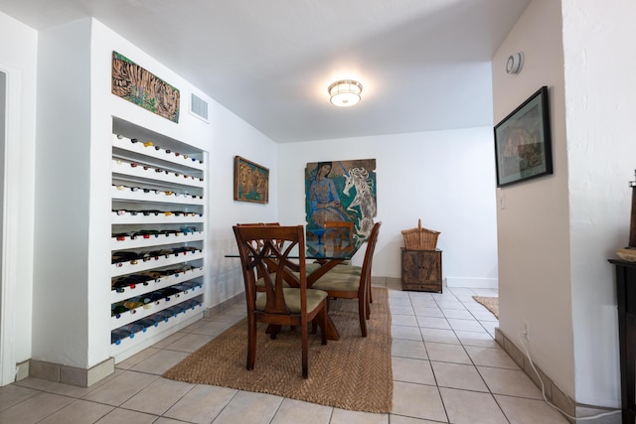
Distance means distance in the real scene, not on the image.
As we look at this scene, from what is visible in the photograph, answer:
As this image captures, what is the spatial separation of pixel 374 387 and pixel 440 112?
3159 mm

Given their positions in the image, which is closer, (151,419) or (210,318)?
(151,419)

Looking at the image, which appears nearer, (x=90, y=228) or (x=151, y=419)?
(x=151, y=419)

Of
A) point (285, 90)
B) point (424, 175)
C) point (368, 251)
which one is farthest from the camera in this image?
point (424, 175)

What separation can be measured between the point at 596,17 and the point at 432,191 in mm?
2797

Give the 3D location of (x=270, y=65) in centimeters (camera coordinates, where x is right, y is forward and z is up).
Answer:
(-41, 218, 128)

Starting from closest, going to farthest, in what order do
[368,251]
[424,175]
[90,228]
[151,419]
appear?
1. [151,419]
2. [90,228]
3. [368,251]
4. [424,175]

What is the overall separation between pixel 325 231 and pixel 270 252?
87.4 inches

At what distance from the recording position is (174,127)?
2.29 m

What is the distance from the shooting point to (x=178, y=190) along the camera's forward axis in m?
2.68

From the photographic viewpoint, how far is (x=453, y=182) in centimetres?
387

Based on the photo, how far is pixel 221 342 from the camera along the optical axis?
2102 mm

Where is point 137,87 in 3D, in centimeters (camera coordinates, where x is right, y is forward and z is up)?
(-140, 194, 96)

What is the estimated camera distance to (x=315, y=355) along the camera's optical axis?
6.16 feet

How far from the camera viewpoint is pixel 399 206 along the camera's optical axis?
403cm

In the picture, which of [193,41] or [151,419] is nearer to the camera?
[151,419]

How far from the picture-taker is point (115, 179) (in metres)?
2.15

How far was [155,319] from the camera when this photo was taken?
2166 mm

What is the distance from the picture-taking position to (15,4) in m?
1.52

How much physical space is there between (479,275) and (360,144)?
273 centimetres

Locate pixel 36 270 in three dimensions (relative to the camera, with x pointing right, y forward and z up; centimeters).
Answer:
(-192, 171, -40)

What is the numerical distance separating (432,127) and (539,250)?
2765 mm

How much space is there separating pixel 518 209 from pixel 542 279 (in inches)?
19.8
